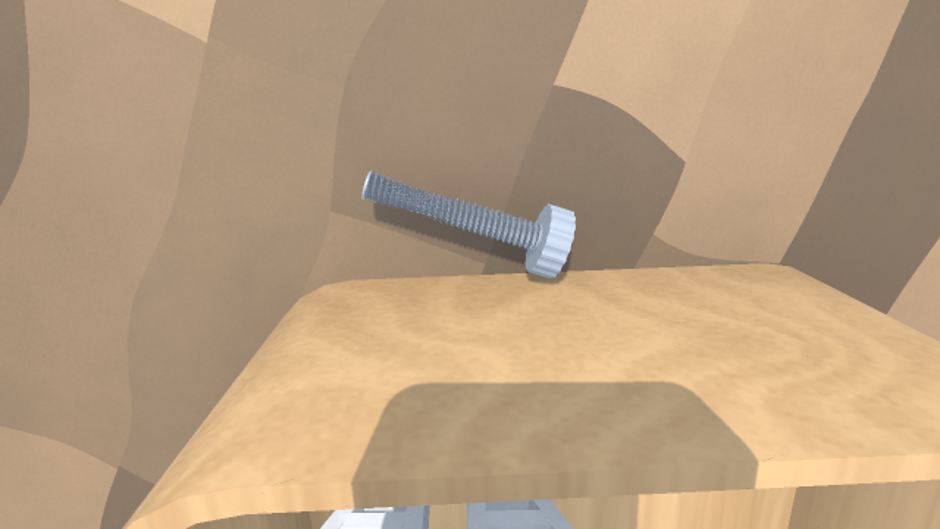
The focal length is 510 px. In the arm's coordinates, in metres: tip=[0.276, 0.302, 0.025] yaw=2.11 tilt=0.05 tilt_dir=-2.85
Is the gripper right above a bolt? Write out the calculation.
Bolt: at (536, 237)
Where the gripper would land: (450, 351)
Gap right in the picture ≈ 0.024 m
Gap up in the picture ≈ 0.038 m
Picture right, in the arm's axes = (cos(yaw), sin(yaw)) = (cos(2.11), sin(2.11)) = (-0.513, 0.858)
Picture up, in the arm's axes = (-sin(yaw), cos(yaw)) = (-0.858, -0.513)
Move = gap right × picture right + gap up × picture up = 0.024 × (-0.513, 0.858) + 0.038 × (-0.858, -0.513) = (-0.045, 0.001) m
Target = tip + move = (0.276, 0.302) + (-0.045, 0.001) = (0.231, 0.303) m
Distance to move = √((-0.045)² + 0.001²) = 0.045 m
Lined up (within 0.02 m)? 0.045 ≥ 0.02, so no
